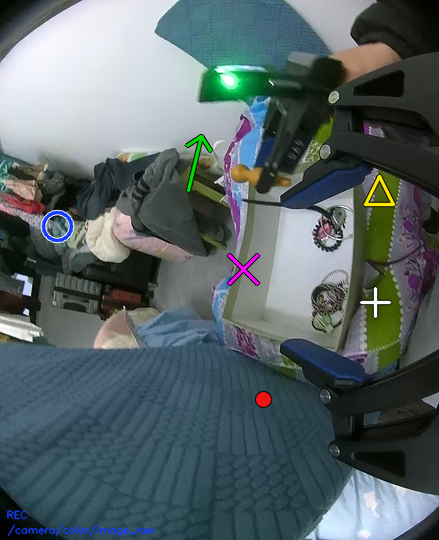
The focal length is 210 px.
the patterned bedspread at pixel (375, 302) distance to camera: 19 cm
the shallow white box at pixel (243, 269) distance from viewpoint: 33 cm
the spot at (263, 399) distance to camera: 22 cm
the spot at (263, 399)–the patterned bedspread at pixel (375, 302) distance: 17 cm
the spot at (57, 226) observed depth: 111 cm
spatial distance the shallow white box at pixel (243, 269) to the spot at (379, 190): 27 cm
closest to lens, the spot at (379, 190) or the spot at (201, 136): The spot at (379, 190)
